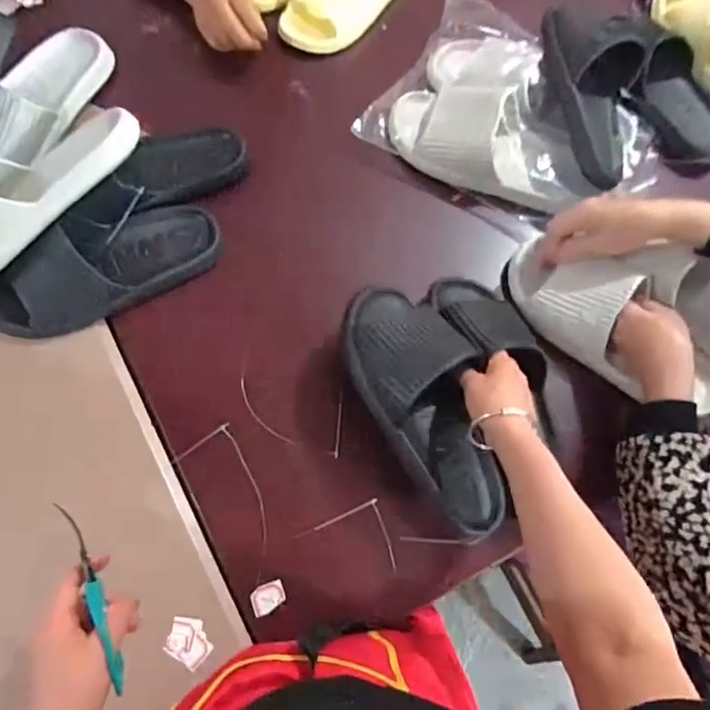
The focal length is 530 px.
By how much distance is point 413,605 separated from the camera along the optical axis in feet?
1.717

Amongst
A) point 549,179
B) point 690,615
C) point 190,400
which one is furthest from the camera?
point 549,179

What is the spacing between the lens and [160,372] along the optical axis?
0.579 meters

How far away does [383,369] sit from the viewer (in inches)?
20.49

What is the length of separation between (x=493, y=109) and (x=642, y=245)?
238 millimetres

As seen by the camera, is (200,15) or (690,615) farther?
(200,15)

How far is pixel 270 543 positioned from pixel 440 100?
0.576m

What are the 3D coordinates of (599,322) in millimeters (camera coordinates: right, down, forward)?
(267, -32, 599)

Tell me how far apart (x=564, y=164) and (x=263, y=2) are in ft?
1.528

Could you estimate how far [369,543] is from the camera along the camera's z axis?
54.2cm

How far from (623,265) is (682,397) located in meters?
0.196

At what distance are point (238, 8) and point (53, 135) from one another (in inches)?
10.98

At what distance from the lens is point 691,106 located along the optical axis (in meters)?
0.766

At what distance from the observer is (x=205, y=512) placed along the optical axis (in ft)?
1.766

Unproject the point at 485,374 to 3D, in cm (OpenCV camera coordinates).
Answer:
(12.3, 2.2, 50.9)

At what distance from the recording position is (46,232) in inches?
21.08

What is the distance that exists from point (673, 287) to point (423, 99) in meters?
0.393

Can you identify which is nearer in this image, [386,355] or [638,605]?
[638,605]

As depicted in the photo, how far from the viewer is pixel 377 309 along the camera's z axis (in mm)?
555

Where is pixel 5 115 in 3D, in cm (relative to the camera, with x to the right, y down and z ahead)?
(-38.5, -26.0, 57.7)

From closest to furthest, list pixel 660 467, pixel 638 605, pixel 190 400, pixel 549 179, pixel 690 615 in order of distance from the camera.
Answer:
pixel 638 605 → pixel 690 615 → pixel 660 467 → pixel 190 400 → pixel 549 179

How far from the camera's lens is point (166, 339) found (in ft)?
1.934

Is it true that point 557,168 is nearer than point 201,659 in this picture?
No
